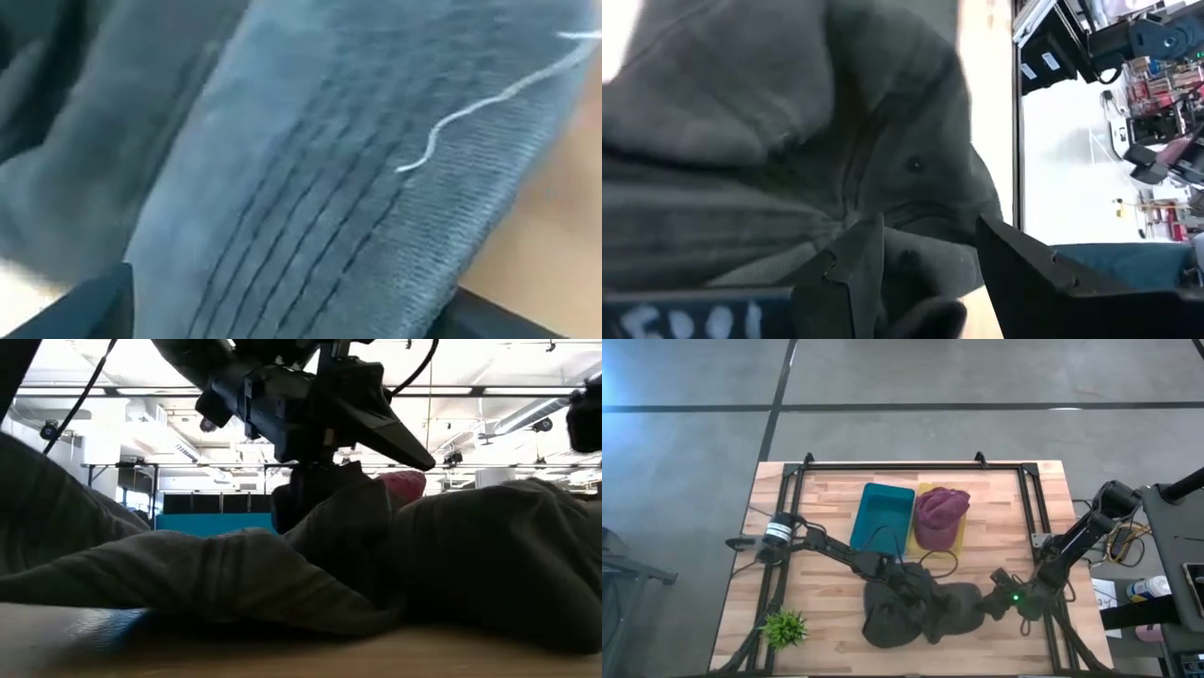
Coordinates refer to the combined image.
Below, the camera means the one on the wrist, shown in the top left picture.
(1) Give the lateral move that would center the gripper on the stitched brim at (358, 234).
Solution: Right: 0.013 m
